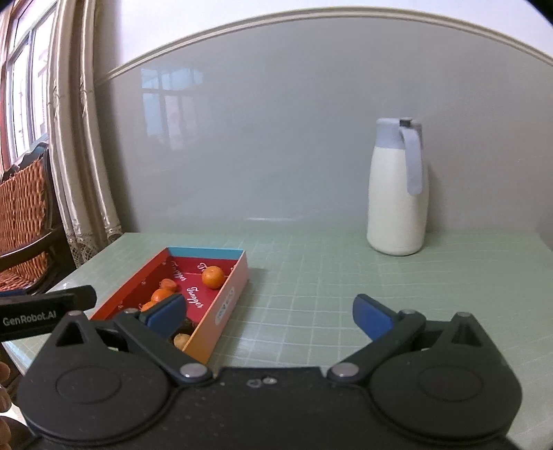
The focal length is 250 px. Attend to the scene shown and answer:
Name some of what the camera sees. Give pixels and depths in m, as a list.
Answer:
- box (228,294): 0.359 m
- orange (213,277): 0.418 m
- white jug (397,194): 0.416 m

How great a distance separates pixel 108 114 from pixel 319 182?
69.4 cm

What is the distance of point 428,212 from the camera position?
0.528m

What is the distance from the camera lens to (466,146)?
440 mm

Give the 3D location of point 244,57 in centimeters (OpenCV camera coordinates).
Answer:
(-6.0, -41.9, 49.9)

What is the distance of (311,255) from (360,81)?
0.392 meters

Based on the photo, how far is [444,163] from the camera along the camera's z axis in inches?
18.61

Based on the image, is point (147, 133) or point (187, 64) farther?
point (147, 133)

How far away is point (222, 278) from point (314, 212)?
0.951 feet

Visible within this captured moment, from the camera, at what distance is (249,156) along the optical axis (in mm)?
594

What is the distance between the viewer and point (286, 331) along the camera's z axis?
12.99 inches

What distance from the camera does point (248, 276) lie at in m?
0.450

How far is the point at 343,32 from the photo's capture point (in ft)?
1.377

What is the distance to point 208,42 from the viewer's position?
49.9 centimetres

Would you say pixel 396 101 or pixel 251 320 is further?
pixel 396 101

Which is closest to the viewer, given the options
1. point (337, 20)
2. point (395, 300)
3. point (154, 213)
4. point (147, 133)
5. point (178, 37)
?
point (395, 300)

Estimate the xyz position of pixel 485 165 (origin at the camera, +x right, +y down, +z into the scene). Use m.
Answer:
(0.517, -0.170, 0.439)

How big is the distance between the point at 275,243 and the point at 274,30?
506 millimetres
